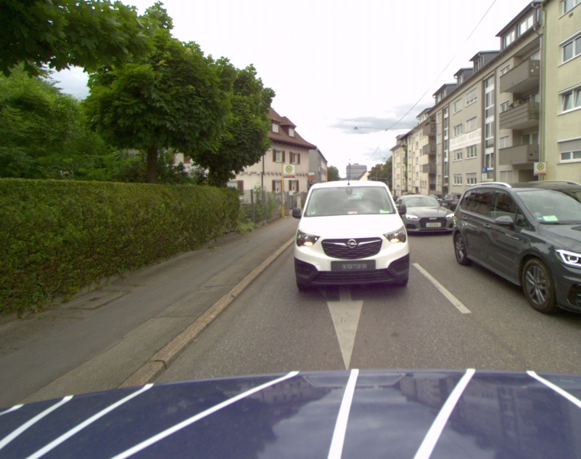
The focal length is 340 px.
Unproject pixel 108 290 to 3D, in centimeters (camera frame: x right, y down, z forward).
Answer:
(-277, 94, 628)

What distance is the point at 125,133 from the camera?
682cm

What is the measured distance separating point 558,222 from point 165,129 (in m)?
7.20

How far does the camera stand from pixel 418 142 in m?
56.0

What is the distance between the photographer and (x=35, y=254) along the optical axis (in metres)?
4.72

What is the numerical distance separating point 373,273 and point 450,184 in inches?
1534

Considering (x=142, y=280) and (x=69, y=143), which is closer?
(x=142, y=280)

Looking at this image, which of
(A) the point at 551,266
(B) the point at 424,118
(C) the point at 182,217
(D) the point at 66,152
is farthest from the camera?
(B) the point at 424,118

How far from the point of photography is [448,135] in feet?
129

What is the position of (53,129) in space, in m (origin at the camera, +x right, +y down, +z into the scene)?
(-6.49, -2.91, 11.01)

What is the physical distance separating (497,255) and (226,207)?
8232 millimetres

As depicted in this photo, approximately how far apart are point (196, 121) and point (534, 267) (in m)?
6.68

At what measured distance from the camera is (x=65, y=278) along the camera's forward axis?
5291mm

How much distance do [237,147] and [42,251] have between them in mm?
6901

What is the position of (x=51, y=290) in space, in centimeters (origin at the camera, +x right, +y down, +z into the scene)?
(-290, 73, 509)

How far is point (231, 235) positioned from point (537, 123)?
2091 centimetres

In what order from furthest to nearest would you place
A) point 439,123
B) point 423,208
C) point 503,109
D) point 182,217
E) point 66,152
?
1. point 439,123
2. point 503,109
3. point 423,208
4. point 66,152
5. point 182,217

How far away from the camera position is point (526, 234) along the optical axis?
13.6ft

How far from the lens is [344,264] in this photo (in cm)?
469

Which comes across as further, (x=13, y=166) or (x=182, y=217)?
(x=13, y=166)

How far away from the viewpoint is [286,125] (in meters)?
35.0

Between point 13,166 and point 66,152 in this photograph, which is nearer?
point 13,166

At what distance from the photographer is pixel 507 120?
2194 cm
